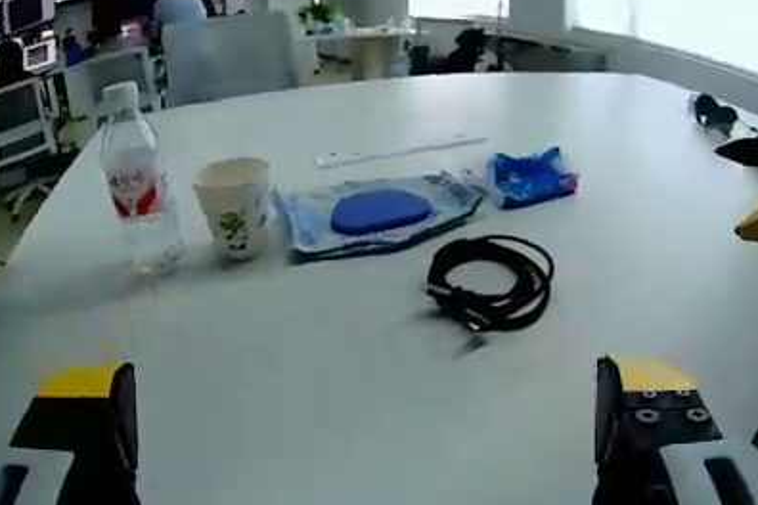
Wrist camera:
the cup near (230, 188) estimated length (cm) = 10
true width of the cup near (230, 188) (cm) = 6
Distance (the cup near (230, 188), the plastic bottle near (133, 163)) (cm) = 9
